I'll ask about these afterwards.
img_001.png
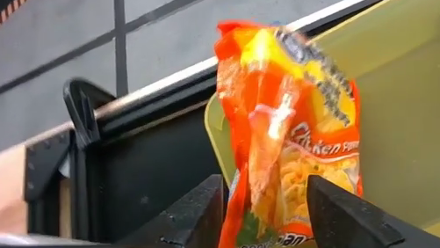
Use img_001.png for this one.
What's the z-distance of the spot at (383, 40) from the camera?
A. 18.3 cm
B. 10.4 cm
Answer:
A. 18.3 cm
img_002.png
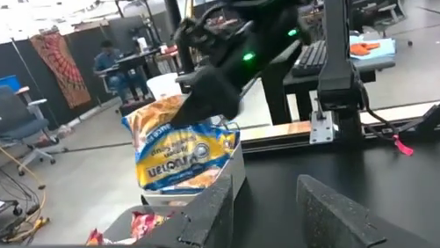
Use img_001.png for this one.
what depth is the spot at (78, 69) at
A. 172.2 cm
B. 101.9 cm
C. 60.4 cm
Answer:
A. 172.2 cm
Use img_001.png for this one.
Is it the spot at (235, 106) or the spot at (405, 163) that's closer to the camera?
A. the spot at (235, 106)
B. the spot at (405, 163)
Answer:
A. the spot at (235, 106)
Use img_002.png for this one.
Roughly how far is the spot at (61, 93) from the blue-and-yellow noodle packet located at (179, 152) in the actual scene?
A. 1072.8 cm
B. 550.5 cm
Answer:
B. 550.5 cm
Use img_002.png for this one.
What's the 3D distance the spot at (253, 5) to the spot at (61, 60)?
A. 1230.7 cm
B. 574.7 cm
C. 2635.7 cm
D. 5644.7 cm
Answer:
B. 574.7 cm
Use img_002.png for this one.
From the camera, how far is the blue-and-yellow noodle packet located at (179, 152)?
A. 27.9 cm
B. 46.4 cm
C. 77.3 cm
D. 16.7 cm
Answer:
B. 46.4 cm
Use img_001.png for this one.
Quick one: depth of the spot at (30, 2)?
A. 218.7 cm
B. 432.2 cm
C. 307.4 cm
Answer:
A. 218.7 cm
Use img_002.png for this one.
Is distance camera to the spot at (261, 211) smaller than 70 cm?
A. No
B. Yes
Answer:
B. Yes
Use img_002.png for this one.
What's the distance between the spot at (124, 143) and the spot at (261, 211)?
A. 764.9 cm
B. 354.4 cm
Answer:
B. 354.4 cm
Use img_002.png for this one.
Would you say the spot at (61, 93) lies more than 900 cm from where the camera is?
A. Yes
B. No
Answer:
B. No
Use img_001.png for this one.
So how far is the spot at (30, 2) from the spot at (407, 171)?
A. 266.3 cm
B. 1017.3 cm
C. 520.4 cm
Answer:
A. 266.3 cm
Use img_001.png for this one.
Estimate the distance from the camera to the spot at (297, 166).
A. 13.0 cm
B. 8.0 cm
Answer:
A. 13.0 cm
